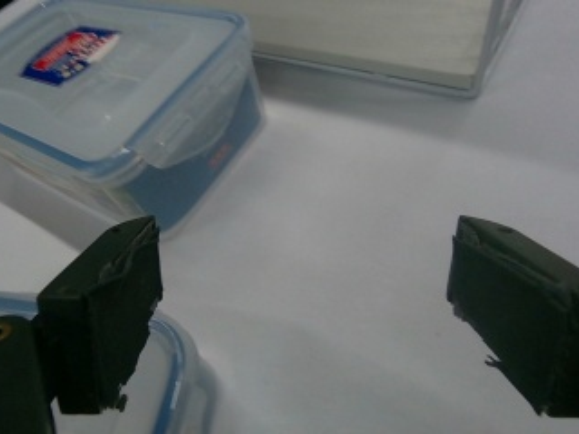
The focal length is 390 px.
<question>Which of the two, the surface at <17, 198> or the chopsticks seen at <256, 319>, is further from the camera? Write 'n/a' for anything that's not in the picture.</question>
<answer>n/a</answer>
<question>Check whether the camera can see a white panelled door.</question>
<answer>Nope.</answer>
<question>Any small container in view?</question>
<answer>Yep.</answer>
<question>What distance separates the surface at <181, 239> from the surface at <563, 415>? Give it in millimetres. Number only.</question>
<answer>184</answer>
